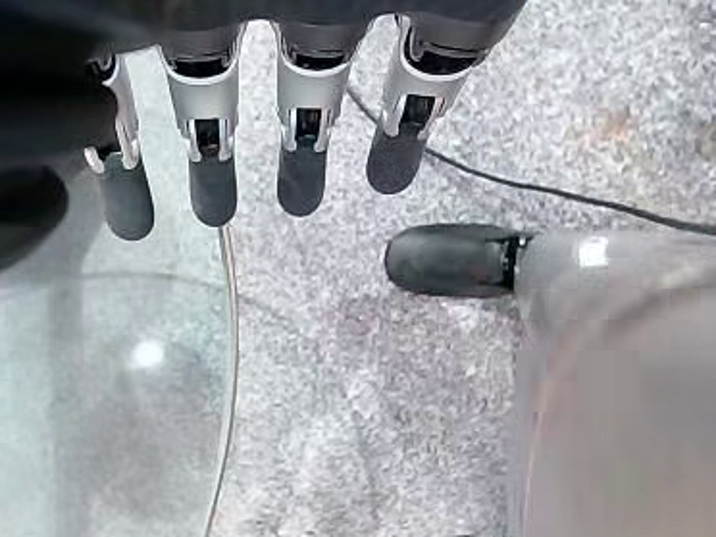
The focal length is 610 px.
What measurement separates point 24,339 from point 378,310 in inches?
16.08

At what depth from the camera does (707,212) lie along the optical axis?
624 millimetres

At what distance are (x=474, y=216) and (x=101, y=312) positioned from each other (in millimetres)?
407

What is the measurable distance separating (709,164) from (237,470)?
0.530 meters

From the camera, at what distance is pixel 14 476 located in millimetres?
648

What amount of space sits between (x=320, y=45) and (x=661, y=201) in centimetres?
58.6

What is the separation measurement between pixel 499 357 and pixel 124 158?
548mm

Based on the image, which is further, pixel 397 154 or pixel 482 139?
pixel 482 139

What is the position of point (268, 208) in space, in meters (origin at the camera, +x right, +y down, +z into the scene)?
(-0.093, -0.062, 0.639)

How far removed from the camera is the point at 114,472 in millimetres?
643

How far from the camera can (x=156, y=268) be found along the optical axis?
64.4cm

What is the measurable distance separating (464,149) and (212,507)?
17.95 inches

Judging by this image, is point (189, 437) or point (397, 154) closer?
point (397, 154)

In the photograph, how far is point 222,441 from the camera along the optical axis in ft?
2.094

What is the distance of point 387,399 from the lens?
0.633m

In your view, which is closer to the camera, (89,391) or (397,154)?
(397,154)

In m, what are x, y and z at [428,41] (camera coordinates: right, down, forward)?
(0.011, -0.039, 0.116)

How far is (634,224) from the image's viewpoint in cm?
62.6

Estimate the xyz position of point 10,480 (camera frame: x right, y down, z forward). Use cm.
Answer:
(-41.4, 25.2, 64.9)

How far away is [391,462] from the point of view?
2.074 ft

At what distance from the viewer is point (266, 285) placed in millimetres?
638
